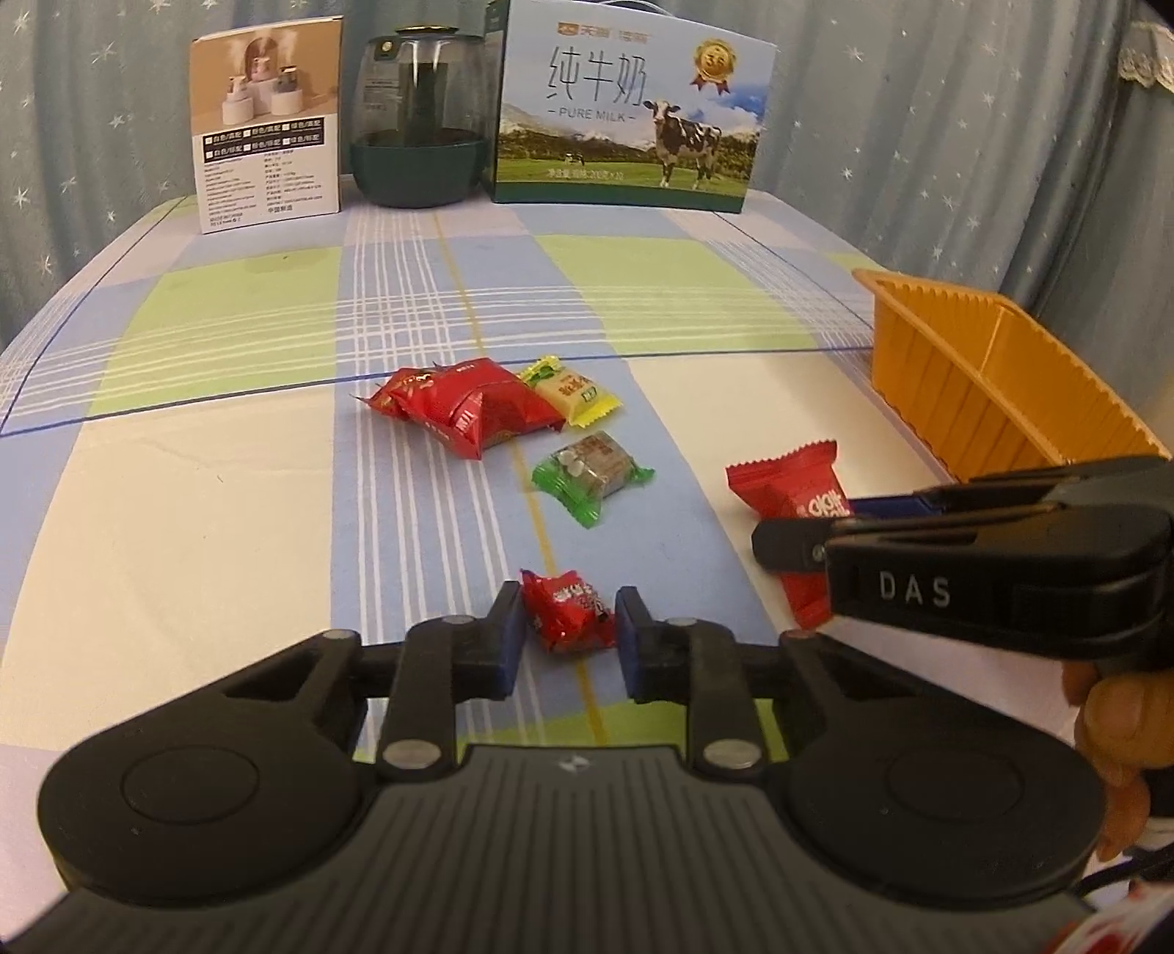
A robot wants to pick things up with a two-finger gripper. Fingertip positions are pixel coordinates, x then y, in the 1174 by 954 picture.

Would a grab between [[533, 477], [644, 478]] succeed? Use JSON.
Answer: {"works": false, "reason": "slips"}

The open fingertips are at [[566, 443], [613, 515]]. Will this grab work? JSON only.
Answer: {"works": true}

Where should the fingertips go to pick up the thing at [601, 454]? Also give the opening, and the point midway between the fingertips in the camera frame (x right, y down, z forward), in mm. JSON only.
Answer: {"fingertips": [[559, 442], [623, 516]], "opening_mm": 45, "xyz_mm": [7, 5, 216]}

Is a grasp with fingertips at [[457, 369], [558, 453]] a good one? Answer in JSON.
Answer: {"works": true}

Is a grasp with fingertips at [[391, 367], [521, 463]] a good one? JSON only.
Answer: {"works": true}

